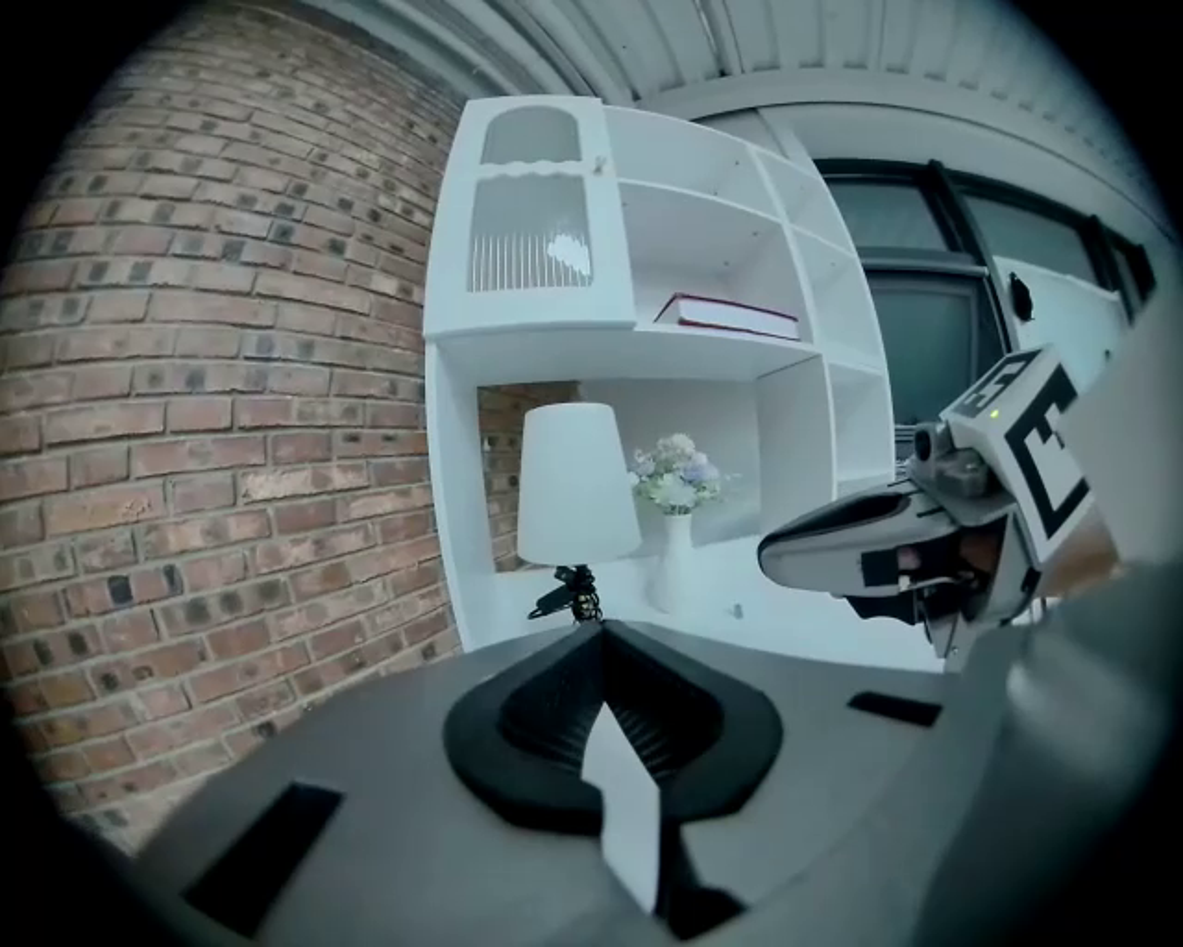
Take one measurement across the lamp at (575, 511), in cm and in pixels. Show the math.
True span: about 12.9 cm
Endpoints: (520, 511), (634, 511)
Span in pixels = 634 - 520 = 114 px
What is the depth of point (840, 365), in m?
0.451
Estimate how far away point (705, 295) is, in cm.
63.9
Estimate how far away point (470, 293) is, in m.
0.322
